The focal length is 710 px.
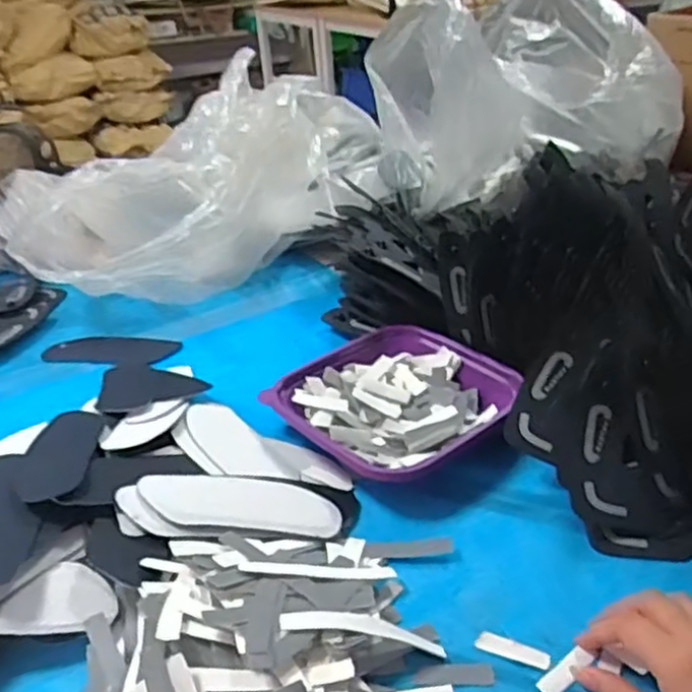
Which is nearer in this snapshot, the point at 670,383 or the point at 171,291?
the point at 670,383

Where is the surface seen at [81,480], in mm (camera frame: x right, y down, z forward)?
(-192, 99, 526)

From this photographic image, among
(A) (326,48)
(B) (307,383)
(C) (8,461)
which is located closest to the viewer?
(C) (8,461)

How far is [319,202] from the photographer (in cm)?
89.1

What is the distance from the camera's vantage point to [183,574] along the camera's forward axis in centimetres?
45.2

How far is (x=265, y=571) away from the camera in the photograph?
0.451m

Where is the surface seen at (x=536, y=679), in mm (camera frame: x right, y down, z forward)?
(113, 199, 404)

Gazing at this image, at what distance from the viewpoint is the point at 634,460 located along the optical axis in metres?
0.502

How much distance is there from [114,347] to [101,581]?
33.7 cm

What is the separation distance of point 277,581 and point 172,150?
1.965 feet

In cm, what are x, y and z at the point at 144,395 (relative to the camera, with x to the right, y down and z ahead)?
(-18.1, 4.6, 65.4)

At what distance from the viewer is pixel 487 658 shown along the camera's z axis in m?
0.416

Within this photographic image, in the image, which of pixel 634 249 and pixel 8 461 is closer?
pixel 8 461

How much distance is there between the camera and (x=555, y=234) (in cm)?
65.3

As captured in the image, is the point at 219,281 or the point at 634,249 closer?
the point at 634,249

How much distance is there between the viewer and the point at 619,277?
0.610 m

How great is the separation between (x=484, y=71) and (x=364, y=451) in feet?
1.761

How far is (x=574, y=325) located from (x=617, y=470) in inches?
5.36

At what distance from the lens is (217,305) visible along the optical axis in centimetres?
83.6

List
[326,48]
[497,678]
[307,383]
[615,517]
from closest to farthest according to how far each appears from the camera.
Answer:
[497,678]
[615,517]
[307,383]
[326,48]

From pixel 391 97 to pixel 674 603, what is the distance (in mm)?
797

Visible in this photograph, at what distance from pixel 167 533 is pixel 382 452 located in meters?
0.182

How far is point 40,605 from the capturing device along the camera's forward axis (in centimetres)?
45.8
